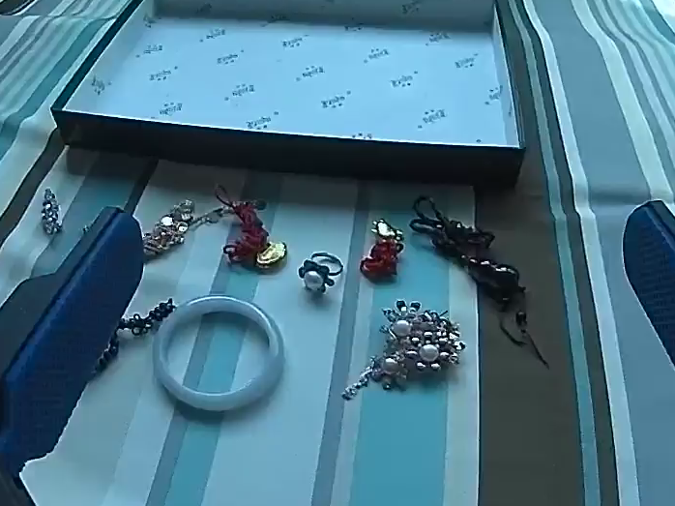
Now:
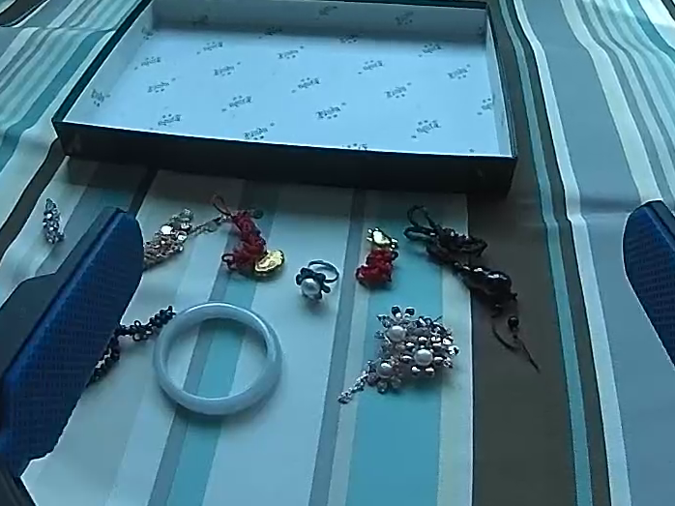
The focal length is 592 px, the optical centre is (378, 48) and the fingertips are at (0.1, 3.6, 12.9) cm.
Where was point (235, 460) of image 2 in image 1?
[236, 456]
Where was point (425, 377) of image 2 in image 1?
[430, 372]
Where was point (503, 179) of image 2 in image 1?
[510, 170]
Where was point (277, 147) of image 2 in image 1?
[280, 137]
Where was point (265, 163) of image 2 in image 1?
[268, 153]
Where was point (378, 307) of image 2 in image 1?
[383, 300]
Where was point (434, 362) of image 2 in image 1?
[440, 357]
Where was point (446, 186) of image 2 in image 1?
[453, 176]
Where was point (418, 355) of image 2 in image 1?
[423, 350]
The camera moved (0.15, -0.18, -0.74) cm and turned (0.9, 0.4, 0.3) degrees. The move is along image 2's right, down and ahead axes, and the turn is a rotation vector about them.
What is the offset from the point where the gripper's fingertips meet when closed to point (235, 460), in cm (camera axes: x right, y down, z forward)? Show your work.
In image 1: (236, 456)
Lens distortion: too large to triangulate
Depth ≈ 23.0 cm
Right of the camera ≈ -6.9 cm
Down from the camera ≈ 19.9 cm
Offset = (right, down, depth) - fingertips = (-6.9, 19.9, 23.0) - (0.1, 3.6, 12.9) = (-7.0, 16.3, 10.1) cm
Would closing now pinch that exact spot? no
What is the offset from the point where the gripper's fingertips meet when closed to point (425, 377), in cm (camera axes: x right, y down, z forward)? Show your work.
In image 1: (430, 372)
Lens distortion: too large to triangulate
Depth ≈ 27.5 cm
Right of the camera ≈ 2.4 cm
Down from the camera ≈ 17.2 cm
Offset = (right, down, depth) - fingertips = (2.4, 17.2, 27.5) - (0.1, 3.6, 12.9) = (2.3, 13.6, 14.6) cm
Would closing now pinch that exact spot? no
